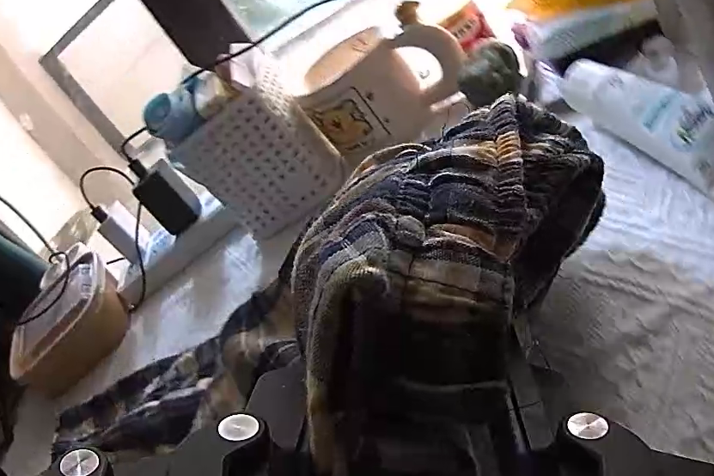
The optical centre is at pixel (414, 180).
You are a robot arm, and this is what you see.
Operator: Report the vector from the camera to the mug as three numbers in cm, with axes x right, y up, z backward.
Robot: [-3.5, 7.4, -40.6]
